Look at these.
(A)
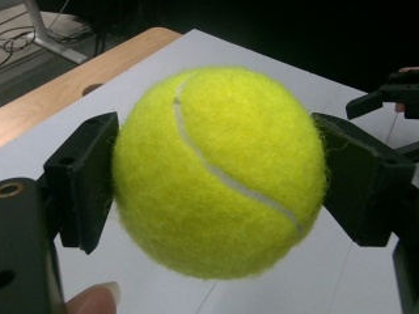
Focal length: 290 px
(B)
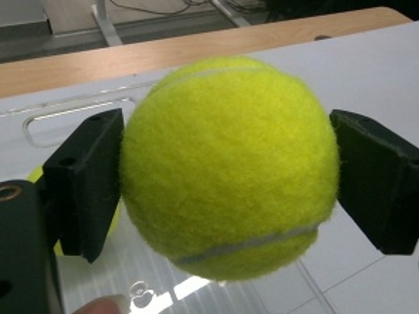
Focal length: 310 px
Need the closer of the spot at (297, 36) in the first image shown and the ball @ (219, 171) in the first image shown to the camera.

ball @ (219, 171) in the first image shown

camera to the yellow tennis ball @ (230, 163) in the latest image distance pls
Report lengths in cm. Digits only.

7.9

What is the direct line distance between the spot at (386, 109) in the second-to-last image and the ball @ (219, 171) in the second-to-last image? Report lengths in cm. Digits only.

47.5

